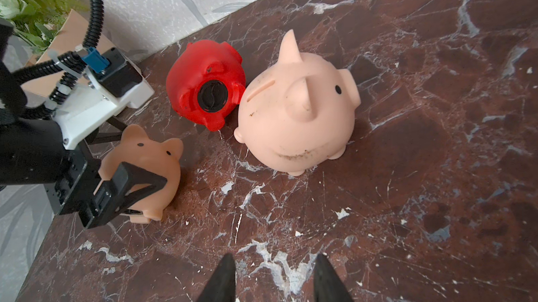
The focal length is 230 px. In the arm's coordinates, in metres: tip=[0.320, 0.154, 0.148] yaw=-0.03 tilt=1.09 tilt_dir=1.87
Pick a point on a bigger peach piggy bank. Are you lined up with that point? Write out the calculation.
Bigger peach piggy bank: pixel (291, 112)
Spot straight below the gripper: (357, 270)
Gap right in the picture ≈ -0.009 m
Gap up in the picture ≈ 0.100 m
Picture right, in the arm's axes = (cos(yaw), sin(yaw)) = (cos(-0.03), sin(-0.03)) = (1.000, -0.030)
Picture up, in the arm's axes = (-sin(yaw), cos(yaw)) = (0.030, 1.000)
Move = gap right * picture right + gap up * picture up = -0.009 * (1.000, -0.030) + 0.100 * (0.030, 1.000) = (-0.006, 0.100) m
Goal = tip + move = (0.320, 0.154) + (-0.006, 0.100) = (0.314, 0.254) m
Length of the move = sqrt((-0.006)^2 + 0.100^2) = 0.100 m
Lined up (within 0.02 m)? 0.100 >= 0.02, so no
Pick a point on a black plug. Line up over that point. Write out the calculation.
Black plug: pixel (211, 96)
Spot straight below the gripper: (357, 270)
Gap right in the picture ≈ -0.148 m
Gap up in the picture ≈ 0.197 m
Picture right, in the arm's axes = (cos(yaw), sin(yaw)) = (cos(-0.03), sin(-0.03)) = (1.000, -0.030)
Picture up, in the arm's axes = (-sin(yaw), cos(yaw)) = (0.030, 1.000)
Move = gap right * picture right + gap up * picture up = -0.148 * (1.000, -0.030) + 0.197 * (0.030, 1.000) = (-0.142, 0.201) m
Goal = tip + move = (0.320, 0.154) + (-0.142, 0.201) = (0.178, 0.355) m
Length of the move = sqrt((-0.142)^2 + 0.201^2) = 0.246 m
Lined up before moving (within 0.02 m)? 0.246 >= 0.02, so no
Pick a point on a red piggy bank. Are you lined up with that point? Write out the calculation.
Red piggy bank: pixel (200, 70)
Spot straight below the gripper: (357, 270)
Gap right in the picture ≈ -0.136 m
Gap up in the picture ≈ 0.208 m
Picture right, in the arm's axes = (cos(yaw), sin(yaw)) = (cos(-0.03), sin(-0.03)) = (1.000, -0.030)
Picture up, in the arm's axes = (-sin(yaw), cos(yaw)) = (0.030, 1.000)
Move = gap right * picture right + gap up * picture up = -0.136 * (1.000, -0.030) + 0.208 * (0.030, 1.000) = (-0.130, 0.212) m
Goal = tip + move = (0.320, 0.154) + (-0.130, 0.212) = (0.190, 0.366) m
Length of the move = sqrt((-0.130)^2 + 0.212^2) = 0.249 m
Lined up (within 0.02 m)? 0.249 >= 0.02, so no
